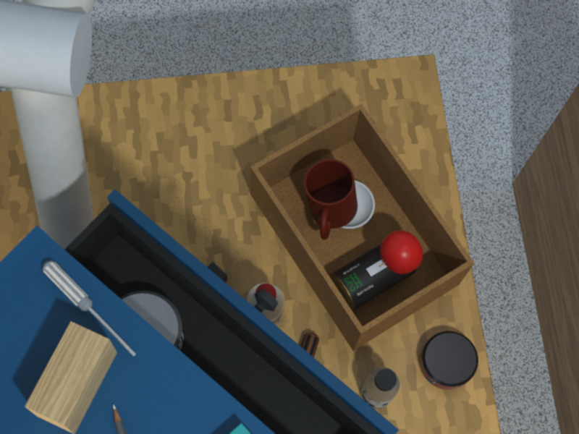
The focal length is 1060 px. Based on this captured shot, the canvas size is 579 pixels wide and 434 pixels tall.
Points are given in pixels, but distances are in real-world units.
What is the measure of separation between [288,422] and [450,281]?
0.524 meters

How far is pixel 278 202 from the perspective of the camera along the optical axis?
5.156ft

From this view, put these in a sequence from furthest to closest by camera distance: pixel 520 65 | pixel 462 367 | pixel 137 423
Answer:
pixel 520 65, pixel 462 367, pixel 137 423

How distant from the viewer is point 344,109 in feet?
5.761

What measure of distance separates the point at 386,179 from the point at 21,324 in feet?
2.579

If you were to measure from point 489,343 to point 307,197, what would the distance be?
94.7 cm

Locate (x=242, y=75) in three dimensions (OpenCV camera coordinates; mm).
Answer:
(-78, -236, 1769)

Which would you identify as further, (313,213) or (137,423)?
(313,213)

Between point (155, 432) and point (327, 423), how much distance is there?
20.4 cm

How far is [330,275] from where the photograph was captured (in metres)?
1.622

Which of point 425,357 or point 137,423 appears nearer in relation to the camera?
point 137,423

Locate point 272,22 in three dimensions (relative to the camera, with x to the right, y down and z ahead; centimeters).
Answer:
(-4.2, -48.3, 262.7)

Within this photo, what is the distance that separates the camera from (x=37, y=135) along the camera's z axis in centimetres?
117.3

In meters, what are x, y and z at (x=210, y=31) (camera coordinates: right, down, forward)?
(-0.193, -0.457, 2.612)

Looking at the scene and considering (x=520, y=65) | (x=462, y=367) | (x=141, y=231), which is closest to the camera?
(x=141, y=231)

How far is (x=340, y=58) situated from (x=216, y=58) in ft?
0.993

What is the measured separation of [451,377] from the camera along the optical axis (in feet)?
5.188

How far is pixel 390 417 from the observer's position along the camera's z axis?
1594 mm

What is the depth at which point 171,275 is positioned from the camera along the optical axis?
1.150m

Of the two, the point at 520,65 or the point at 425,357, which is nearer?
the point at 425,357

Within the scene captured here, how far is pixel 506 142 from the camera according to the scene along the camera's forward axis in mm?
2544

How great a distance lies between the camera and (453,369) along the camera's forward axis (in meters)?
1.586

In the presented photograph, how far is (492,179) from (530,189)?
154 mm
